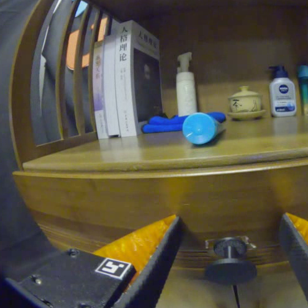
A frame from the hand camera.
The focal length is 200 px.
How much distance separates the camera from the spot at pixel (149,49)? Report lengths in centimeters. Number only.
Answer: 44.0
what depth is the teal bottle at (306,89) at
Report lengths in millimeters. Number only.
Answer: 374
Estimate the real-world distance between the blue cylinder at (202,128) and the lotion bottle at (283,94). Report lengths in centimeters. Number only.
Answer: 36.9
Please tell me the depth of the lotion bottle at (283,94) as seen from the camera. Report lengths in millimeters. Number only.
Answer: 395
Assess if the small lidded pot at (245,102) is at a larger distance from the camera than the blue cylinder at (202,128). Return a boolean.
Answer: True
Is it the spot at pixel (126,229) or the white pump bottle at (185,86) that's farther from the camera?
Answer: white pump bottle at (185,86)
